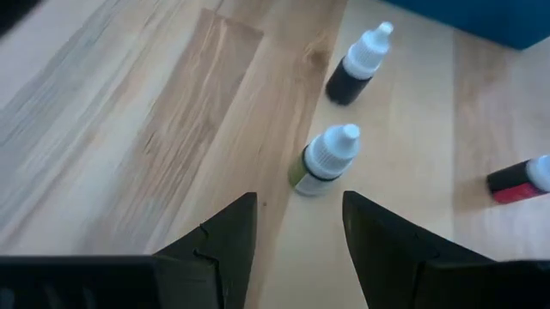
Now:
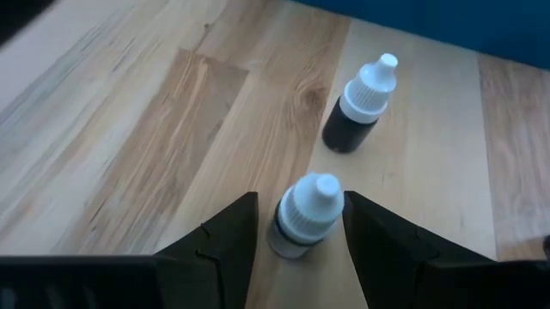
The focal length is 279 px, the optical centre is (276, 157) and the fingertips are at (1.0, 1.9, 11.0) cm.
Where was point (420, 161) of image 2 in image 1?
[402, 114]
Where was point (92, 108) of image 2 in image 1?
[133, 56]
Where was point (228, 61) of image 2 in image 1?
[245, 22]
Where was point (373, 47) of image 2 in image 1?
[368, 17]
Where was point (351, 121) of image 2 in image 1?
[351, 77]
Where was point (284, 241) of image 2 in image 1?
[306, 177]
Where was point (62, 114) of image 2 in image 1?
[108, 59]
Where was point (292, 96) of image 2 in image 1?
[301, 56]
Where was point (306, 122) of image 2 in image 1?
[311, 78]
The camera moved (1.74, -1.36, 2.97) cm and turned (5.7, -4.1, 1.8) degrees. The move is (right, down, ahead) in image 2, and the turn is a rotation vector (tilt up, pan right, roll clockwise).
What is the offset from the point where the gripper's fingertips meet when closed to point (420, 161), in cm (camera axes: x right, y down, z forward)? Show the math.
Match in image 1: (402, 114)
Lens distortion: small
Without the rotation = (402, 114) rotated by (-5.7, 4.1, -1.8) degrees = (424, 137)
Shift in y = 137 - 161 = -24 px
Pixels from centre = 137 - 157 = -20 px
Depth = (focal length × move down - pixels from centre × move ahead) / shift = (279 × (-1.36) - (-20) × 2.97) / (-24) = (-379.44 - (-59.4)) / (-24) = -320.04 / (-24) = 13.3 cm
Right of the camera = (x - centre x) × depth / focal length = (420 - 276) × 13.3 / 279 = 6.9 cm
Down from the camera = (y - centre y) × depth / focal length = (161 - 157) × 13.3 / 279 = 0.2 cm
From the fingertips = (right, down, depth) - fingertips = (6.9, 0.2, 13.3) - (1.0, 1.9, 11.0) = (5.9, -1.7, 2.3) cm
Would the fingertips close on that exact spot? no
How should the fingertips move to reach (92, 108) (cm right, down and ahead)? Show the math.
Match in image 1: (133, 56)
Lens distortion: small
Without the rotation = (133, 56) rotated by (-5.7, 4.1, -1.8) degrees = (159, 93)
Shift in x = 159 - 92 = 67 px
Pixels from centre = 159 - 276 = -117 px
Depth = (focal length × move right - pixels from centre × move ahead) / shift = (279 × 1.74 - (-117) × 2.97) / 67 = (485.46 - (-347.49)) / 67 = 832.95 / 67 = 12.4 cm
Right of the camera = (x - centre x) × depth / focal length = (92 - 276) × 12.4 / 279 = -8.2 cm
Down from the camera = (y - centre y) × depth / focal length = (108 - 157) × 12.4 / 279 = -2.2 cm
From the fingertips = (right, down, depth) - fingertips = (-8.2, -2.2, 12.4) - (1.0, 1.9, 11.0) = (-9.2, -4.1, 1.4) cm
Would the fingertips close on that exact spot? no
